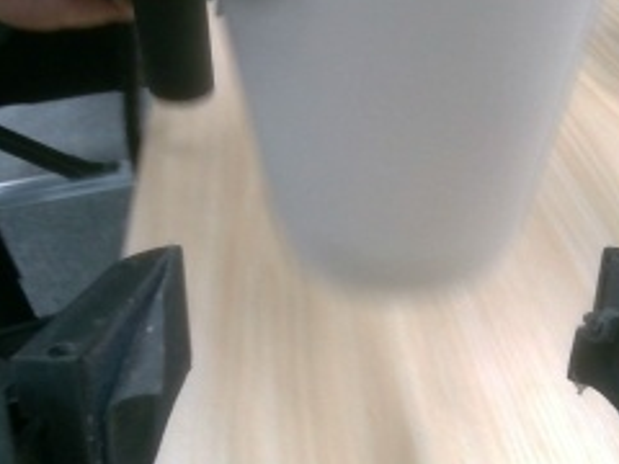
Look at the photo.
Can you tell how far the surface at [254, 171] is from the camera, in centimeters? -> ~29.1 centimeters
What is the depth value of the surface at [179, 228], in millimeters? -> ~270 millimeters
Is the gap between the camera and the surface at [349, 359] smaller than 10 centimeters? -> no
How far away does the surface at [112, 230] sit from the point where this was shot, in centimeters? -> ~122.3 centimeters
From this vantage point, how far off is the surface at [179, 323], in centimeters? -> ~9.5 centimeters
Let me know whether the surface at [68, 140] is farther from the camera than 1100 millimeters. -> yes
